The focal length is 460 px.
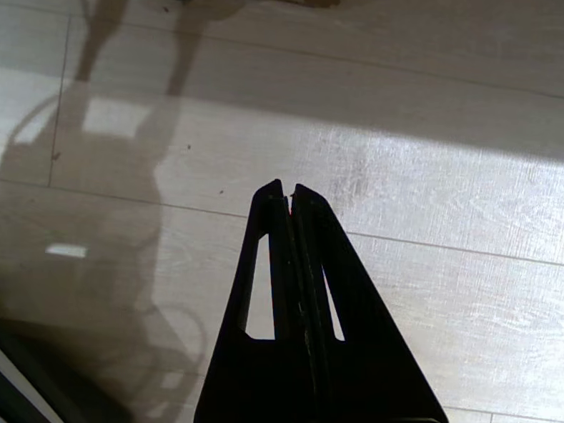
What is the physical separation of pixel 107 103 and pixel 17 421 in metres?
0.342

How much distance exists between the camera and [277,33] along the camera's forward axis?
52.8 cm

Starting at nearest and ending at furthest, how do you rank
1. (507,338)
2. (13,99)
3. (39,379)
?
1. (39,379)
2. (13,99)
3. (507,338)

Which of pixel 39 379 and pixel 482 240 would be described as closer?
pixel 39 379

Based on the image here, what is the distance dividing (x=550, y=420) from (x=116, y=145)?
2.086 ft

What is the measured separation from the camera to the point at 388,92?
21.56 inches

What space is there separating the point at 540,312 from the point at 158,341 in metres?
0.469

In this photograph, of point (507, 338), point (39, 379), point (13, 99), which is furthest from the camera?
point (507, 338)

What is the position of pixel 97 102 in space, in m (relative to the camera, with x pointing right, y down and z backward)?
(-0.211, -0.125, -0.513)

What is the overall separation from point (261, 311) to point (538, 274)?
344 mm

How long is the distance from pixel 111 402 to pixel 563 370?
56.1cm

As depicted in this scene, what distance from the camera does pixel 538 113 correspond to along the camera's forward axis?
568 mm

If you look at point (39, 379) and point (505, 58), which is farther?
point (505, 58)

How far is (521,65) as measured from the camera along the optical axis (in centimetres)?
56.1

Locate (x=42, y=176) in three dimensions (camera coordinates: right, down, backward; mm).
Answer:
(-276, -40, -513)

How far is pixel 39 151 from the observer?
1.674 feet

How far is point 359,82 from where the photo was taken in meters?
0.543

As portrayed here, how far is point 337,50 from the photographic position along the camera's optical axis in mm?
537

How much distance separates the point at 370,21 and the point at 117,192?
1.156 ft

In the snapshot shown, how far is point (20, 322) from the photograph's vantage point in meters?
0.521

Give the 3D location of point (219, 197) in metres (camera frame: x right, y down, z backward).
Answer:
(-0.074, -0.017, -0.537)

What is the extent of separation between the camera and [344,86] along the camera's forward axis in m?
0.542
